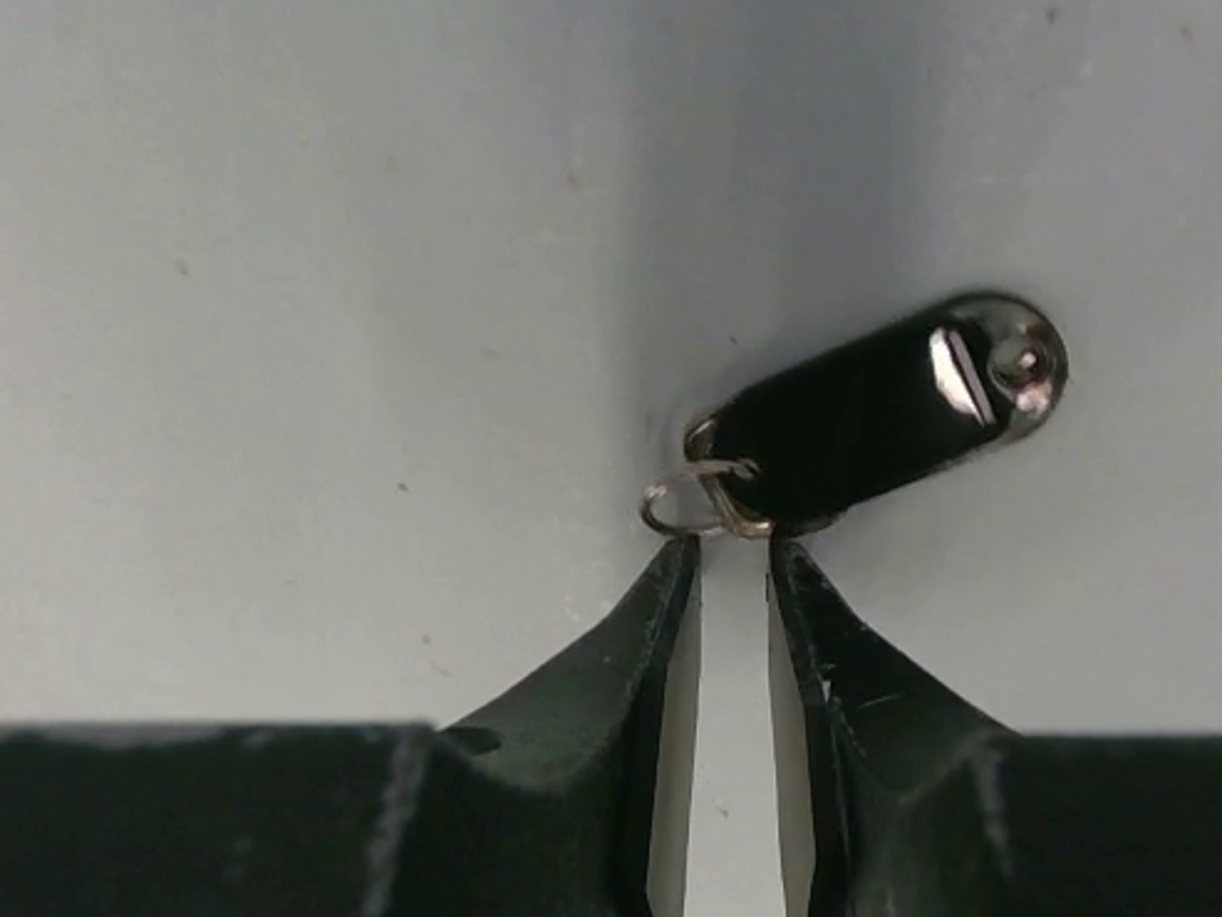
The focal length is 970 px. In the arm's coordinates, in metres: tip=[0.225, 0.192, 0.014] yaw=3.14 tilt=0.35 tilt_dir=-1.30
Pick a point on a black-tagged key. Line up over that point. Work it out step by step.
Black-tagged key: pixel (958, 380)
Going straight down, the gripper lands at: (733, 552)
Error right in the image ~ 0.031 m
Error up in the image ~ 0.033 m
Image right, in the arm's axes = (cos(yaw), sin(yaw)) = (cos(3.14), sin(3.14)) = (-1.000, 0.002)
Image up, in the arm's axes = (-sin(yaw), cos(yaw)) = (-0.002, -1.000)
Move = error right * image right + error up * image up = 0.031 * (-1.000, 0.002) + 0.033 * (-0.002, -1.000) = (-0.031, -0.033) m
Goal = tip + move = (0.225, 0.192) + (-0.031, -0.033) = (0.194, 0.159) m
Length of the move = sqrt((-0.031)**2 + (-0.033)**2) = 0.045 m
Lined up to begin with (within 0.02 m)? 0.045 >= 0.02, so no
